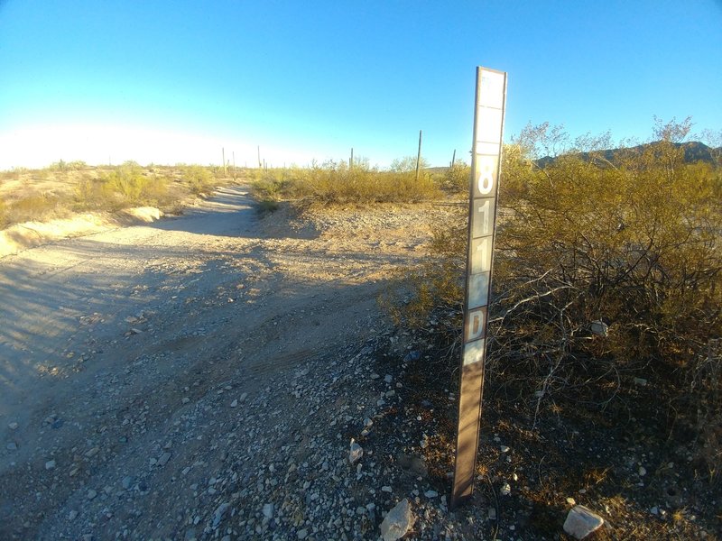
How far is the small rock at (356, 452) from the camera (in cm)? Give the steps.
Edges: (353, 439), (353, 463)
Real size ≈ 16.0 cm
Apparent size = 463 - 439 = 24 px
Focal length ≈ 360 px
Depth = focal length × real size / apparent size = 360 × 16.0 / 24 = 240.0 cm
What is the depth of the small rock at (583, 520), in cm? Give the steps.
Edges: (570, 509), (600, 527)
Real size ≈ 18.5 cm
Apparent size = √((600 - 570)² + (527 - 509)²) = 35 px
Depth = focal length × real size / apparent size = 360 × 18.5 / 35 = 190.3 cm
